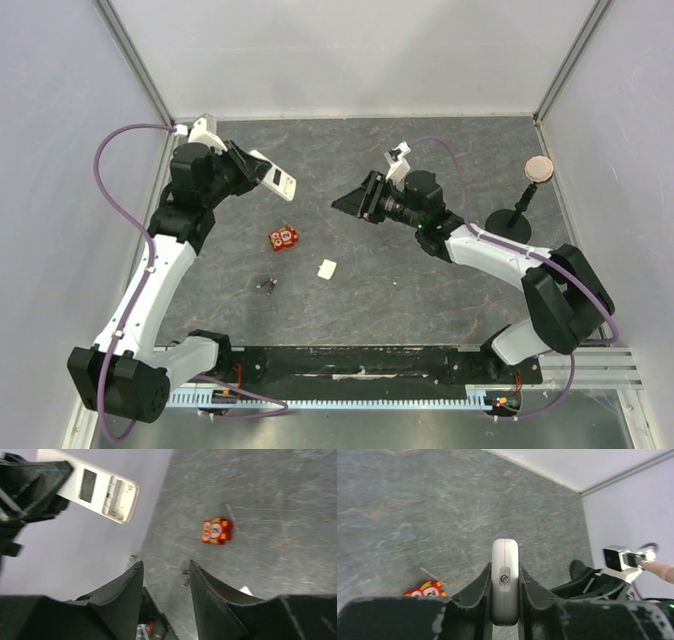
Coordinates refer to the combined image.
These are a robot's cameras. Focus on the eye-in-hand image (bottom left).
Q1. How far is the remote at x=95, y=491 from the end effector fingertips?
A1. Distance is 5.2 inches.

